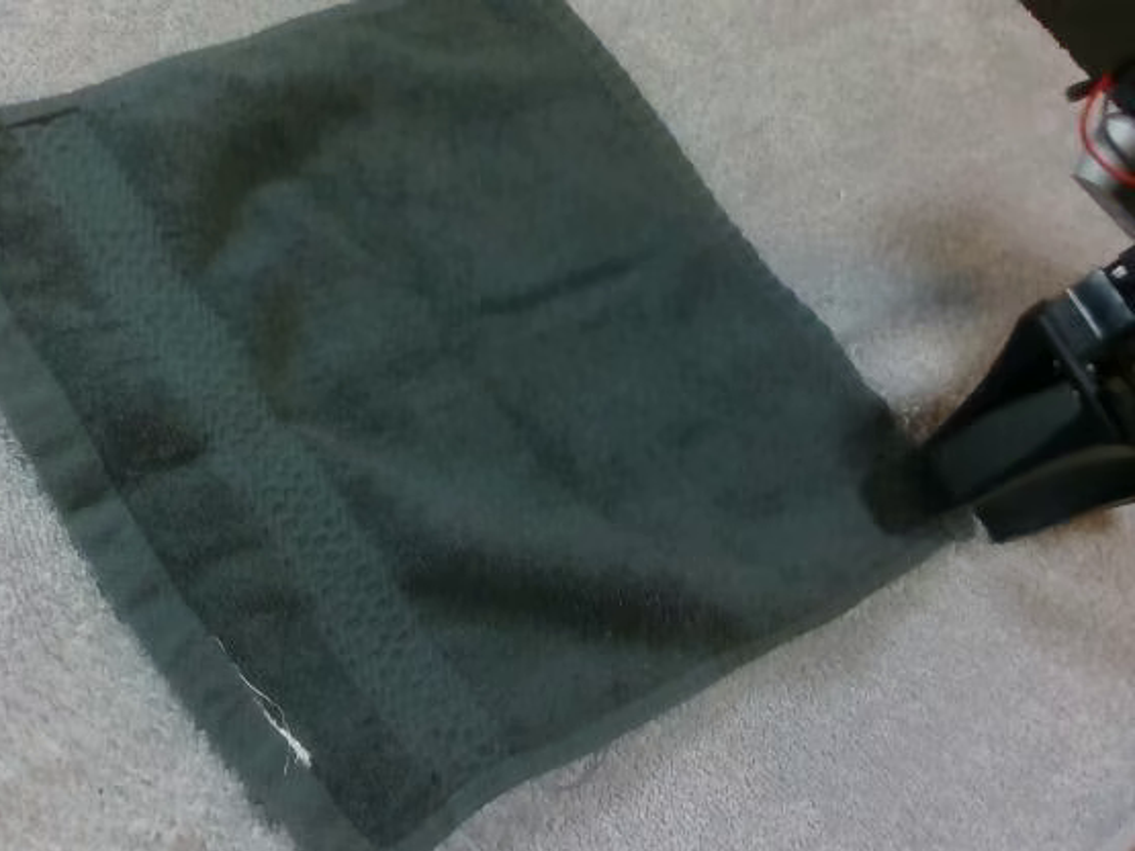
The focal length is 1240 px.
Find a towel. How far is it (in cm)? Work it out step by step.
Location: (420, 410)
Edge pixels: (225, 43), (631, 728)
Size in pixels = √((631 - 225)² + (728 - 43)²) = 796 px
Actual size ≈ 27.7 cm
Depth = focal length · actual size / size in pixels = 1240 · 27.7 / 796 = 43.2 cm
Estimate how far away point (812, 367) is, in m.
0.463
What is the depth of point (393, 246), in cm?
42.6
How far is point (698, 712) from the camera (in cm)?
38.8
